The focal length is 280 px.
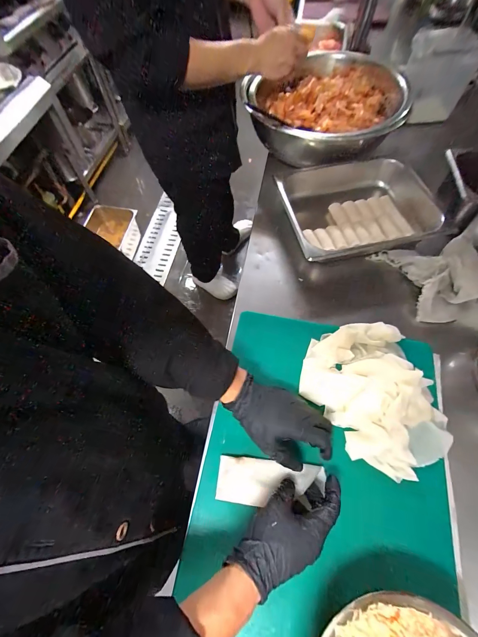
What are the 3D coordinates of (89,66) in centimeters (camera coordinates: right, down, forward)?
(-98.4, -166.2, 183.0)

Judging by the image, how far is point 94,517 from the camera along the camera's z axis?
0.848 ft

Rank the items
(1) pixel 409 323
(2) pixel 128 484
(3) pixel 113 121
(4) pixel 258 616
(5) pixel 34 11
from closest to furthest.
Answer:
(2) pixel 128 484 < (4) pixel 258 616 < (1) pixel 409 323 < (5) pixel 34 11 < (3) pixel 113 121

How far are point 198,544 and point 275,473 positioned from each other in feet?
0.44

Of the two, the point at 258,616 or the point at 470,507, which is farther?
the point at 470,507

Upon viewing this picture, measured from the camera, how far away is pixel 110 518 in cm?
27.4

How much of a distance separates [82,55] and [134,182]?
77.7cm

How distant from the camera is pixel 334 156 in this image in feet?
2.31

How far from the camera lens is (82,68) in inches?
72.39

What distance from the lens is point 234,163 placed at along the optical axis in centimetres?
91.2

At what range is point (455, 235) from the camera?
21.84 inches

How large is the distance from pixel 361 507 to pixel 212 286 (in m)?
1.28

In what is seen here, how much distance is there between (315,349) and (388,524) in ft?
0.85

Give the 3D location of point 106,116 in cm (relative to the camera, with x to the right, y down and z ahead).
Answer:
(-98.9, -150.8, 207.7)

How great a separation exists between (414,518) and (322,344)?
0.27 metres

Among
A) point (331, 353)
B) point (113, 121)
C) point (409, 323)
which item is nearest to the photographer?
point (331, 353)

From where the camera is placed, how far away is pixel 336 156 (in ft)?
2.30

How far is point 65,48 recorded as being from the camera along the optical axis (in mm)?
1485

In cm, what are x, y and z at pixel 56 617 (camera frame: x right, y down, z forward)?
(-14.8, 24.2, 22.5)

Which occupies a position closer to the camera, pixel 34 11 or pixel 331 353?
pixel 331 353

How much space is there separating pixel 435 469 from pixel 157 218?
75.20 inches

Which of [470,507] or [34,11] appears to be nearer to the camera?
[470,507]

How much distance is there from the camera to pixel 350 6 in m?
1.32
